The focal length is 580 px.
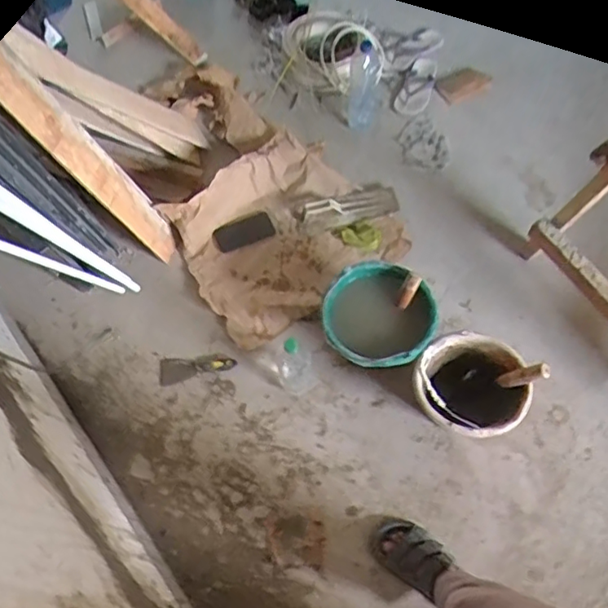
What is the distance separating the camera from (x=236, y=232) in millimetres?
1669

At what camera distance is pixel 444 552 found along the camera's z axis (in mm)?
1285

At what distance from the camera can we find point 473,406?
142.7 centimetres

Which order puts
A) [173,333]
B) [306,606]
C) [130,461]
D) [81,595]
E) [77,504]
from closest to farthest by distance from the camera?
[81,595] → [77,504] → [306,606] → [130,461] → [173,333]

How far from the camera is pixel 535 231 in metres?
1.511

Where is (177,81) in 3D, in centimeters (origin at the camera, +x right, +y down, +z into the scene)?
(-40.5, -71.0, 186.5)

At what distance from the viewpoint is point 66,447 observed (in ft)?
4.082

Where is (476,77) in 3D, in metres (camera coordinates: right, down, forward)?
(0.471, -0.618, 1.594)

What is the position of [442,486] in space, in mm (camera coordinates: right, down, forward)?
(330, 435, 1386)

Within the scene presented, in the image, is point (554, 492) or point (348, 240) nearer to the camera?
point (554, 492)

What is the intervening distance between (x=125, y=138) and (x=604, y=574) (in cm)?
163.3

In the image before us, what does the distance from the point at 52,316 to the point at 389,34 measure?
1.401 m

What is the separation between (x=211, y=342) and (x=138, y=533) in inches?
20.20

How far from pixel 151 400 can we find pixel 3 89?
79.8 cm

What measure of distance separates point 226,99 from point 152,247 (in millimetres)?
538

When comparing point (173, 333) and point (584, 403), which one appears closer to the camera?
point (584, 403)

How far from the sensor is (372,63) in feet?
5.297

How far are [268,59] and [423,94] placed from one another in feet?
1.703

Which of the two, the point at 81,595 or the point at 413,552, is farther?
the point at 413,552

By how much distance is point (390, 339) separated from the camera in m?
1.506

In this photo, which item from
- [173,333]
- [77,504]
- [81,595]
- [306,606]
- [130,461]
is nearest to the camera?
[81,595]

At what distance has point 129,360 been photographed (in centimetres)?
155.9

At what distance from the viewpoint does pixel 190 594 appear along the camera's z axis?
1.294 metres
